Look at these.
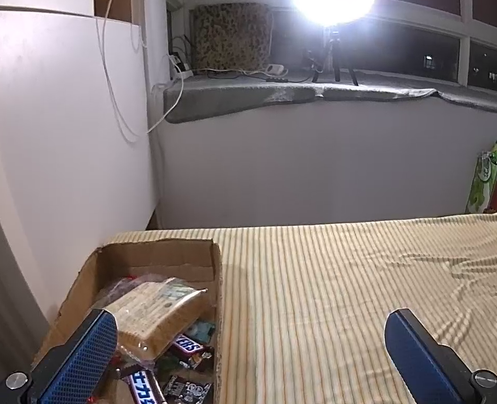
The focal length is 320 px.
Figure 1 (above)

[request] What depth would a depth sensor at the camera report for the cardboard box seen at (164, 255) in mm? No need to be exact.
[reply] 391 mm
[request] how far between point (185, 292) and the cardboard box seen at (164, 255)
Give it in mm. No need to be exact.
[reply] 100 mm
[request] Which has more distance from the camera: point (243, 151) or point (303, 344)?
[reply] point (243, 151)
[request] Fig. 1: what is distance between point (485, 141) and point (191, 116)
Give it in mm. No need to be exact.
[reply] 979 mm
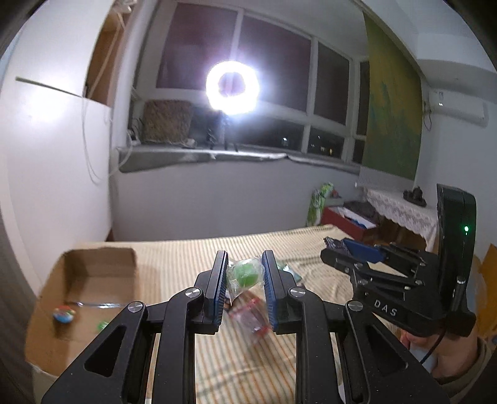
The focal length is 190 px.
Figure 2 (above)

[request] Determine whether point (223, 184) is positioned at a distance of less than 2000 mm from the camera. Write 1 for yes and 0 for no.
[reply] 1
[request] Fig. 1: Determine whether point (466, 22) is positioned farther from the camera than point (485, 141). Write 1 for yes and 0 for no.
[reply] 1
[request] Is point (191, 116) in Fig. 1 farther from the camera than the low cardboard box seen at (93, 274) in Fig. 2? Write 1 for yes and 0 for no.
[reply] 1
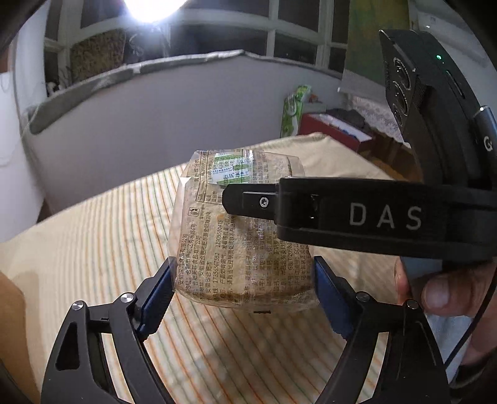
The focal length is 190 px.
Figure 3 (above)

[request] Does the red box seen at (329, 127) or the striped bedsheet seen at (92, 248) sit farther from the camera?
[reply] the red box
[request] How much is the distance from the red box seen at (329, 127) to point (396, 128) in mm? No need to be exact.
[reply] 532 mm
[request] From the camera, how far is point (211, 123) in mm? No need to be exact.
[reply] 679 mm
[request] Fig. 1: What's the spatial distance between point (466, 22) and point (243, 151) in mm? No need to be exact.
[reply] 1627 mm
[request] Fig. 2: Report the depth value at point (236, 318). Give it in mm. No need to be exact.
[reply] 265 mm
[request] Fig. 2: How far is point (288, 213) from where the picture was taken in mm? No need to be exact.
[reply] 1096 mm
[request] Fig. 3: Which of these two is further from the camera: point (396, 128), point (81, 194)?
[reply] point (396, 128)
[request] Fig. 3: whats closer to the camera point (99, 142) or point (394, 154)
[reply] point (99, 142)
